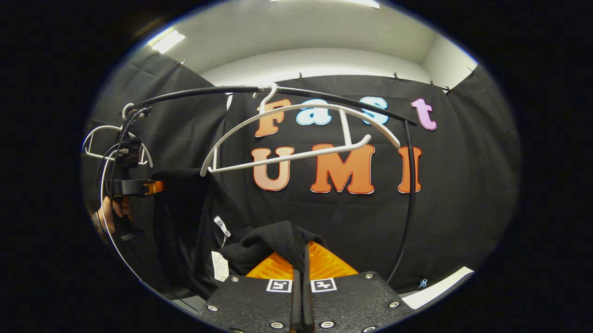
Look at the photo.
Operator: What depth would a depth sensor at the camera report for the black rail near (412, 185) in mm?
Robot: 298 mm.
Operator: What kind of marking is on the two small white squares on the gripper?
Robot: Each white square has a black and white blocky pattern, like a printed marker code.
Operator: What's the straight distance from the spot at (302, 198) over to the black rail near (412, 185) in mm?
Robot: 612 mm.
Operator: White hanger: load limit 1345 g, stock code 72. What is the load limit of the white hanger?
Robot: 1345 g
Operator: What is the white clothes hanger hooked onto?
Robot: A curved black rail
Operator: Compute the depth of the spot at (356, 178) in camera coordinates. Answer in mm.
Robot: 747 mm.
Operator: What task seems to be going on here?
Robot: Handling a garment, probably to hang it up
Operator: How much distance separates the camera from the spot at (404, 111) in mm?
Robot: 684 mm.
